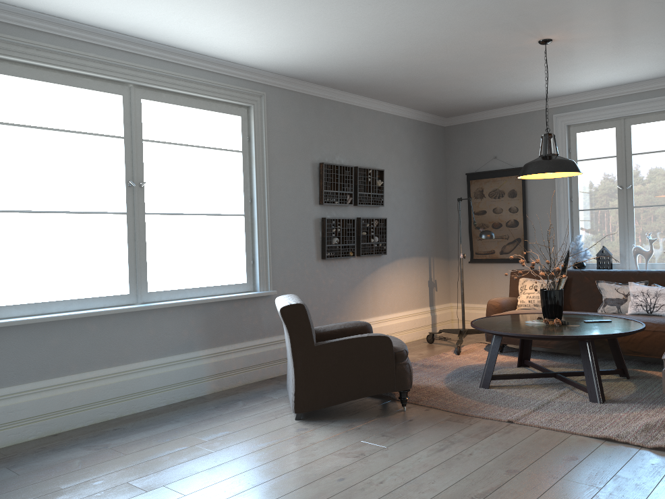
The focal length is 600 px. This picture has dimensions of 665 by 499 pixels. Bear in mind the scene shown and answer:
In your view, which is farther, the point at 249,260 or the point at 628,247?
the point at 628,247

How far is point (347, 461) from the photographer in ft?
10.7

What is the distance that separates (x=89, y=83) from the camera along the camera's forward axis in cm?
422

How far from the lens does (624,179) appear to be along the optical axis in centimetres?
636

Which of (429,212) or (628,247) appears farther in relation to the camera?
(429,212)

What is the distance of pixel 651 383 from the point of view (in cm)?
465

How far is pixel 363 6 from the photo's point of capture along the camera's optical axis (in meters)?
3.92

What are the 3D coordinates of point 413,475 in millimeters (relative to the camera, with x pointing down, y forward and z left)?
(1140, 3035, -408)

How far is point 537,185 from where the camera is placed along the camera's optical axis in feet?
22.9

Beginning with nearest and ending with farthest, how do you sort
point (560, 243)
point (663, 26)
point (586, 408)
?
1. point (586, 408)
2. point (663, 26)
3. point (560, 243)

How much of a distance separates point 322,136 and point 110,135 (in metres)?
2.26

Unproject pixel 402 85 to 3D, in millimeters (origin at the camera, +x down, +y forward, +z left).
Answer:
(-1641, 5981, -707)

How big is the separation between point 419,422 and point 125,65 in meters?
3.25

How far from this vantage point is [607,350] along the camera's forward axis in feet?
17.1

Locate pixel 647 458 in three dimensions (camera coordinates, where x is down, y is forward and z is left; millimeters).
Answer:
(1097, 3139, -1652)

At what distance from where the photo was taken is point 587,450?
3297 mm

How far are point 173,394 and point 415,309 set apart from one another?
11.1ft

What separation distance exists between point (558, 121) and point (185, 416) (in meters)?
5.13

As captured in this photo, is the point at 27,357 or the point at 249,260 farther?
the point at 249,260

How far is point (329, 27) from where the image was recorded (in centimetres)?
430

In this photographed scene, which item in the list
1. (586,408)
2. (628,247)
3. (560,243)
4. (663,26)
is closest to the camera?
(586,408)

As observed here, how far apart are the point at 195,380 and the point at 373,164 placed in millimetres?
3111

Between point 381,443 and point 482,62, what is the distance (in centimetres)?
345
